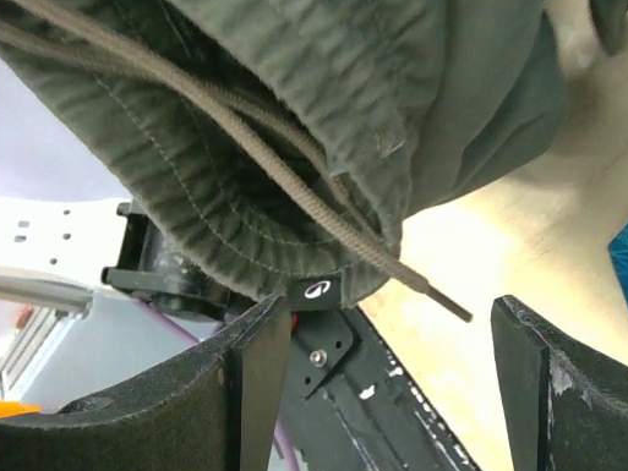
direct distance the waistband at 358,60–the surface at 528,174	10.2 inches
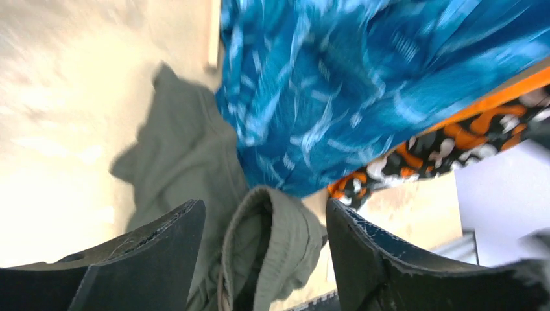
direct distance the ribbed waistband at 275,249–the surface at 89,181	8.6 inches
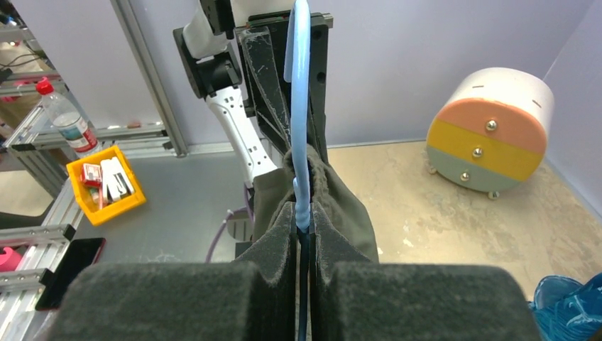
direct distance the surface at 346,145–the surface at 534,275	21.5 inches
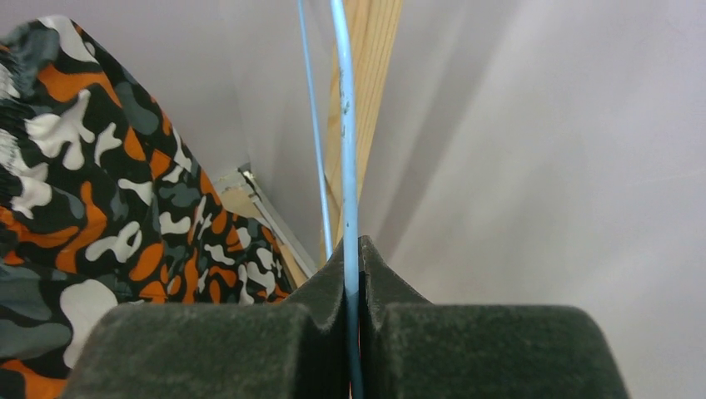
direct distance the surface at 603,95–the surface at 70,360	11.4 inches
